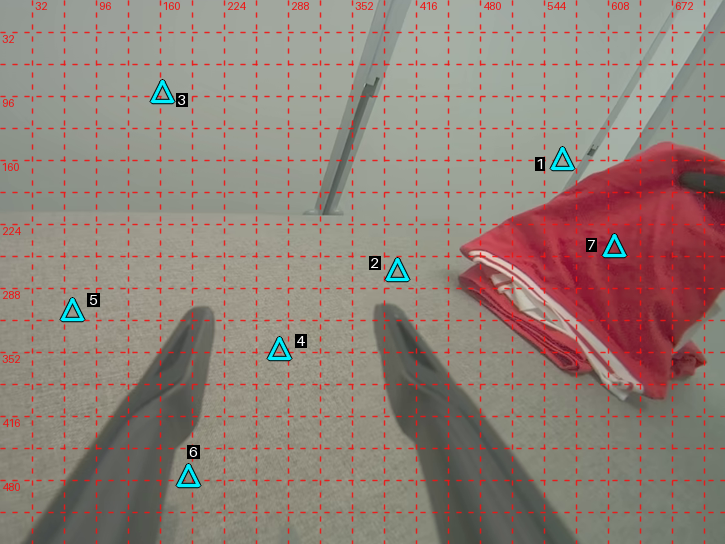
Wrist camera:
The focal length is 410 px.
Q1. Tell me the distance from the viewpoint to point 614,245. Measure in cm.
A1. 36.0 centimetres

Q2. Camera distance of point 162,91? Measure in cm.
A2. 52.0 centimetres

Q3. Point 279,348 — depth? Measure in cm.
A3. 22.9 centimetres

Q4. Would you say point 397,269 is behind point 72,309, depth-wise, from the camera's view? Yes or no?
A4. Yes

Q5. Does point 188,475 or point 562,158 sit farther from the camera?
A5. Point 562,158

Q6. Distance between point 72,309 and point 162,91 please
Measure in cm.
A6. 43.7 centimetres

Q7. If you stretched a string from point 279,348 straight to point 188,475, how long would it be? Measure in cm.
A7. 8.7 centimetres

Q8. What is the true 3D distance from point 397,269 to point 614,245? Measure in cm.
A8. 17.4 centimetres

